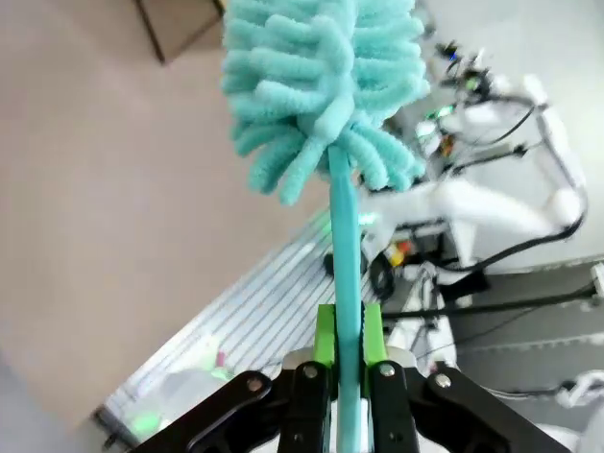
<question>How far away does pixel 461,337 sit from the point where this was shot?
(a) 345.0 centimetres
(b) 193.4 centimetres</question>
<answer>(a)</answer>
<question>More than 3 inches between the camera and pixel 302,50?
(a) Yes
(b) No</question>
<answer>(a)</answer>
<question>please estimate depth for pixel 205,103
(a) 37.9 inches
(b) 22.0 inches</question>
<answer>(b)</answer>
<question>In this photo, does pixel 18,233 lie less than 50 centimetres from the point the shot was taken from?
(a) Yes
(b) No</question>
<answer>(a)</answer>
